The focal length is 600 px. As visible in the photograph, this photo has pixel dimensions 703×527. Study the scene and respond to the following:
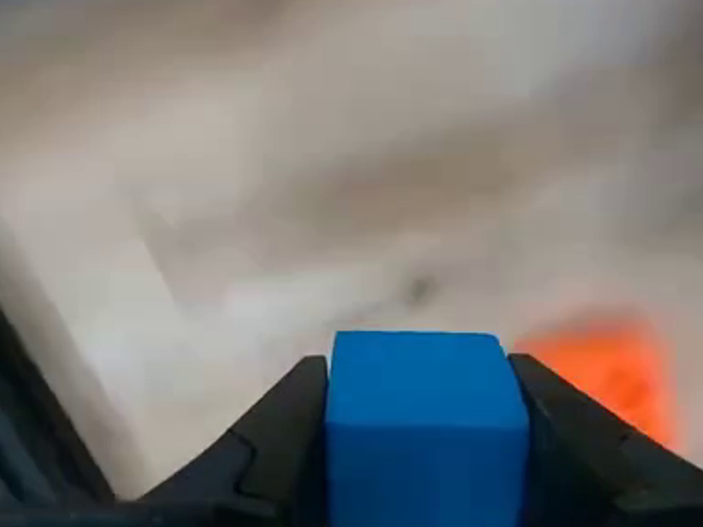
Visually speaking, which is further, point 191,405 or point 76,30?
point 191,405

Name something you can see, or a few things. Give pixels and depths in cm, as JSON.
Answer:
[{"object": "orange blocks", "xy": [602, 363], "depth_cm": 16.6}, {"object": "blue block", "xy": [428, 446], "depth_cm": 7.9}]

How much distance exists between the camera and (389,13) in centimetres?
14.7

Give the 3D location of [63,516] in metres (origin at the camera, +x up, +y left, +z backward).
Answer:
(-0.015, 0.017, -0.035)

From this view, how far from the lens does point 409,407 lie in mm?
82

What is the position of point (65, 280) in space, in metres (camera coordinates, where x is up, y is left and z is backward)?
(-0.005, 0.084, -0.175)

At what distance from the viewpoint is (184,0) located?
0.151 m

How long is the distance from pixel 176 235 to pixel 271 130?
40 millimetres

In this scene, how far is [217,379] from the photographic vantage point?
0.180 meters

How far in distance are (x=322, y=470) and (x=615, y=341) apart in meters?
0.111

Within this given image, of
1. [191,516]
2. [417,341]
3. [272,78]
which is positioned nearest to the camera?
[191,516]

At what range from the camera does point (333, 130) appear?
15.6 centimetres

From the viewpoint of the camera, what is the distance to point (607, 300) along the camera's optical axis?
16.2cm

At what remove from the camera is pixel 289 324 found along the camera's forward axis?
173 mm

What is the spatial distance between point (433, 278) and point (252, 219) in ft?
0.171

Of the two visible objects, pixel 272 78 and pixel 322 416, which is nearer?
pixel 322 416

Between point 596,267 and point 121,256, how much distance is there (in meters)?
0.132

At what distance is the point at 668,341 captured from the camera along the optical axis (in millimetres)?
164
